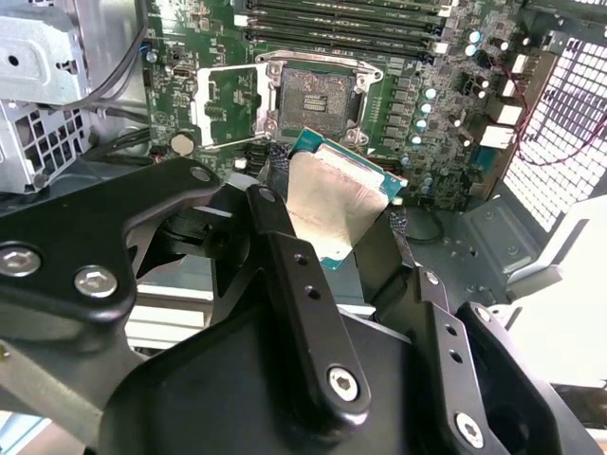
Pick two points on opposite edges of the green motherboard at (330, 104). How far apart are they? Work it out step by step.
Physical size ≈ 28.4 cm
Endpoints: (149, 104), (485, 104)
Apparent size = 485 − 149 = 336 px
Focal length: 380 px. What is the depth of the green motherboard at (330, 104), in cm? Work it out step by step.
Distance from the camera = focal length × physical size / apparent size = 380 × 28.4 / 336 = 32.1 cm
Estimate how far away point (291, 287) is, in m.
0.076
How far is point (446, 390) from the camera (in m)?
0.071
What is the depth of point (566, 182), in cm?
24.0
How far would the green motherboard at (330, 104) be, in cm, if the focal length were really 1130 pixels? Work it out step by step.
Distance from the camera = focal length × physical size / apparent size = 1130 × 28.4 / 336 = 95.5 cm
